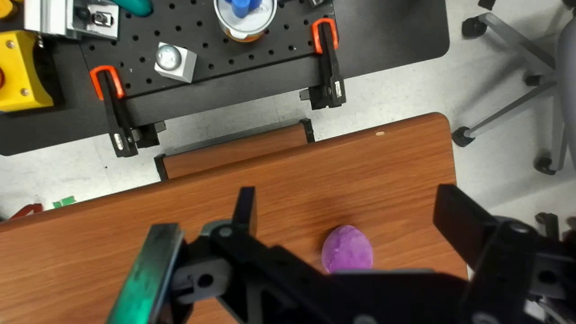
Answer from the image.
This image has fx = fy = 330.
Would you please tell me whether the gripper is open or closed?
The gripper is open.
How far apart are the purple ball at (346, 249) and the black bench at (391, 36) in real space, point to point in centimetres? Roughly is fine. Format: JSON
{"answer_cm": 28}
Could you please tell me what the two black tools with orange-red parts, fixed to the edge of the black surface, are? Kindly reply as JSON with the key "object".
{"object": "clamps"}
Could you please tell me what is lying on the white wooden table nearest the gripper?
The table nearest the gripper is actually brown rather than white, and a round purple object is on it.
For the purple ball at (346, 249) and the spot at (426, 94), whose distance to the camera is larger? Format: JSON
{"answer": "spot at (426, 94)"}
